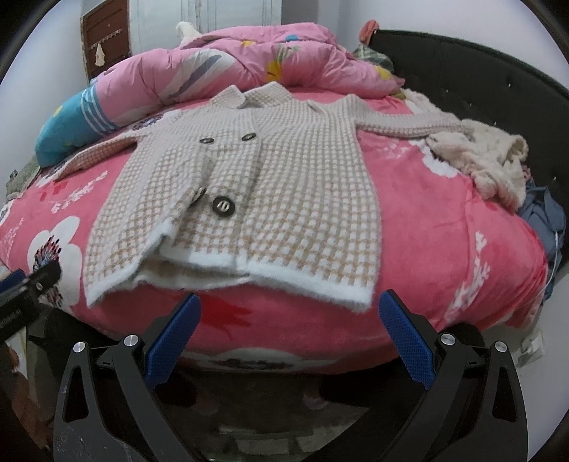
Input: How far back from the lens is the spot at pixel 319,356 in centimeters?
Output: ~22.4cm
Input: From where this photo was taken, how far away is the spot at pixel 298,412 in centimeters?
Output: ~48.1cm
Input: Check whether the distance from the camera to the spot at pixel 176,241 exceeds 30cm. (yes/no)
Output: no
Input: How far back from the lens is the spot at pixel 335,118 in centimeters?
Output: ~42.5cm
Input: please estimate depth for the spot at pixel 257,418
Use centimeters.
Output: ~46.3cm
